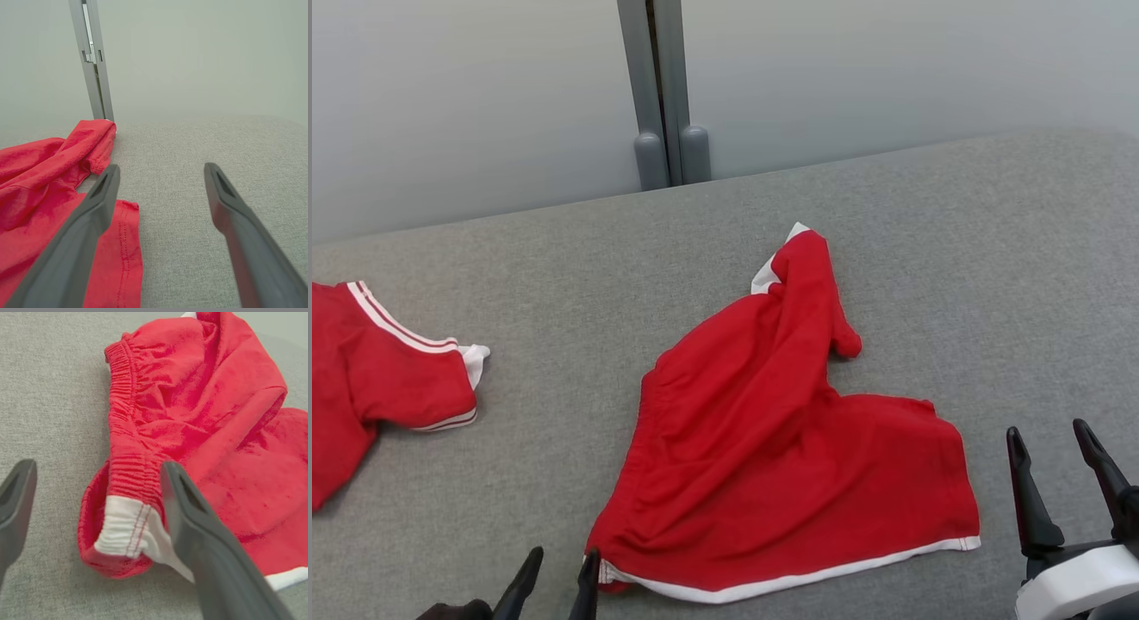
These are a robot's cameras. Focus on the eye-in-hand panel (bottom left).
need distance the garment seen at [256, 463] to the spot at [269, 463]
Give it in inches. Tell me briefly. approx 0.6 in
What distance is the spot at [138, 360] from the camera at? Give it in inches. Tell me briefly. 8.7 in or so.
Camera distance of the garment seen at [256, 463]? Give it in inches. Tell me briefly. Approximately 9.5 in.
